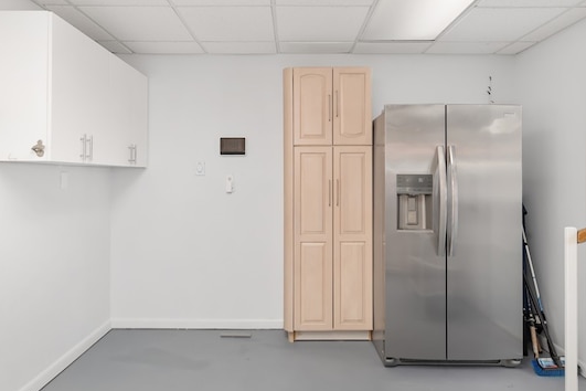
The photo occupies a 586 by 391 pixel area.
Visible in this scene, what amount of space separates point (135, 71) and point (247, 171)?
4.08 feet

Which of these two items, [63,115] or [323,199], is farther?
[323,199]

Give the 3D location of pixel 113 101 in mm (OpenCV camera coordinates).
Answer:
(-1304, -685, 3074)

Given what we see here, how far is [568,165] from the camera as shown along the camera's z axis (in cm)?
305

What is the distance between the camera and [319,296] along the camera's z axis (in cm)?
346

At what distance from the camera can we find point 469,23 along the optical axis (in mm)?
2989

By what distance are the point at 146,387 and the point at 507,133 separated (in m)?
2.97

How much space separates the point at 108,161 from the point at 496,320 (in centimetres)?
295

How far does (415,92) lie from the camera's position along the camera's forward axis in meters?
3.79

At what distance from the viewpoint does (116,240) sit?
12.5ft

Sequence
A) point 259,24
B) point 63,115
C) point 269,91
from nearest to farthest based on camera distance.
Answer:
point 63,115 → point 259,24 → point 269,91

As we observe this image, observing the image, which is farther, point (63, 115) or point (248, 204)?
point (248, 204)

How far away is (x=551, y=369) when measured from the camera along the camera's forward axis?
2945 millimetres

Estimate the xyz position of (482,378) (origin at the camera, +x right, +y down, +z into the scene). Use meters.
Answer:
(1.29, 1.24, 2.94)

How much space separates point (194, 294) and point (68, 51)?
224cm

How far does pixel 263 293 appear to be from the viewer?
3822mm

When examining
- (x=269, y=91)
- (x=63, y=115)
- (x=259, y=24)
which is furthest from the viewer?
(x=269, y=91)

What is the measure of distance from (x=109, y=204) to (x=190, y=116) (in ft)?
3.46

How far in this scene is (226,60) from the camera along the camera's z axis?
12.3ft

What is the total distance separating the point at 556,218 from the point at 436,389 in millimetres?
1553

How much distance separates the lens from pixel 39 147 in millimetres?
2270

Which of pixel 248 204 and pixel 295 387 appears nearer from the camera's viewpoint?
pixel 295 387

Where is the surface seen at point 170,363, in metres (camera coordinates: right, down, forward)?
(-0.88, 1.21, 3.12)
